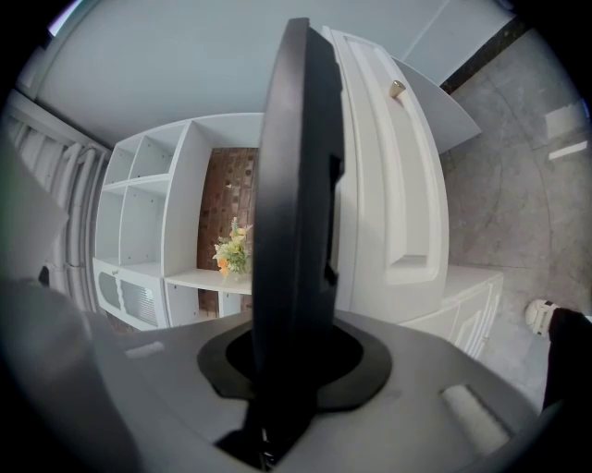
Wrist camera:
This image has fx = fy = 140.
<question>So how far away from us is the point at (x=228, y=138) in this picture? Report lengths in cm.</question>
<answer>59.2cm.</answer>
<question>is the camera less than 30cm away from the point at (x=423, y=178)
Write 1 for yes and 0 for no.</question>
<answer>1</answer>
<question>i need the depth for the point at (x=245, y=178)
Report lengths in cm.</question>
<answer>76.2cm.</answer>
